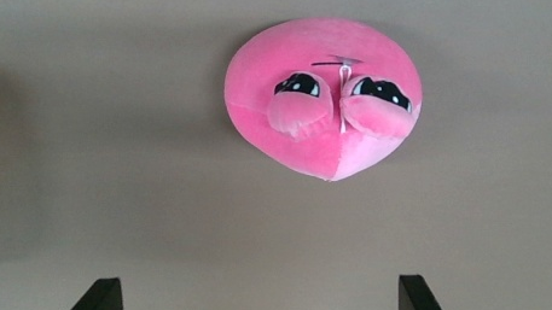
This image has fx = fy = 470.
To aim at the toy at [323, 92], where should the TCP go, across and up or down?
Options: 1.4 inches to the right, 2.2 inches down | 1.4 inches to the left, 2.2 inches up | 1.4 inches to the left, 2.2 inches down | 1.4 inches to the right, 2.2 inches up
=> 1.4 inches to the right, 2.2 inches up
What's the z-distance of the toy at [323, 92] from the camera?
Options: 26.6 inches | 51.4 inches | 13.7 inches | 99.3 inches
=> 13.7 inches
